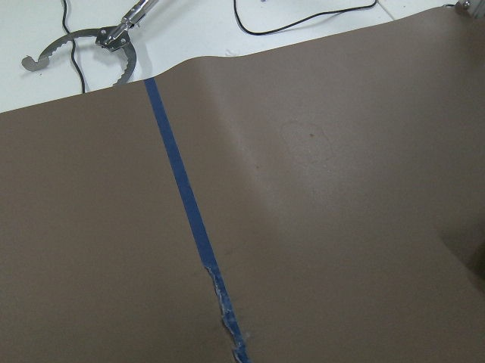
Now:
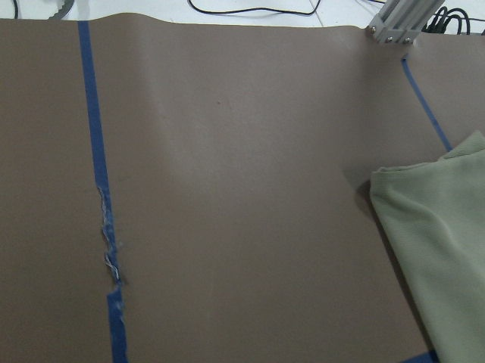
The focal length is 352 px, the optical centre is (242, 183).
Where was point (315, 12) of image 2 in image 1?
[377, 2]
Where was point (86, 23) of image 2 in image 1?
[153, 80]
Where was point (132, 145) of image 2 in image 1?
[231, 208]
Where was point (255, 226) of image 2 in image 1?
[398, 281]
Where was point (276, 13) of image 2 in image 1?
[336, 15]
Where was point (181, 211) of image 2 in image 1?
[305, 278]
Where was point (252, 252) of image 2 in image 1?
[405, 317]
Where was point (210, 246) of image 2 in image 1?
[351, 318]
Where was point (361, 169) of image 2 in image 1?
out of view
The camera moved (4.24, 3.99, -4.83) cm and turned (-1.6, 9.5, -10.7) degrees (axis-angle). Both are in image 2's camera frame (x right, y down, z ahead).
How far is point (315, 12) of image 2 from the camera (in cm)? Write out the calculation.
Match in image 1: (377, 2)
Lens distortion: small
Without the rotation = (377, 2) rotated by (1.6, -9.5, 10.7) degrees = (345, 22)
Shift in x = 345 - 315 = 30 px
Pixels from centre = 345 - 242 = 103 px
Depth = (focal length * move right - pixels from centre * move ahead) / shift = (352 * 4.24 - 103 * (-4.83)) / 30 = (1492.48 - (-497.49)) / 30 = 1989.97 / 30 = 66.3 cm
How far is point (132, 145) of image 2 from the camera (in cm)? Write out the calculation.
Match in image 1: (231, 208)
Lens distortion: small
Without the rotation = (231, 208) rotated by (1.6, -9.5, 10.7) degrees = (168, 191)
Shift in y = 191 - 145 = 46 px
Pixels from centre = 191 - 183 = 8 px
Depth = (focal length * move down - pixels from centre * move ahead) / shift = (352 * 3.99 - 8 * (-4.83)) / 46 = (1404.48 - (-38.64)) / 46 = 1443.12 / 46 = 31.4 cm
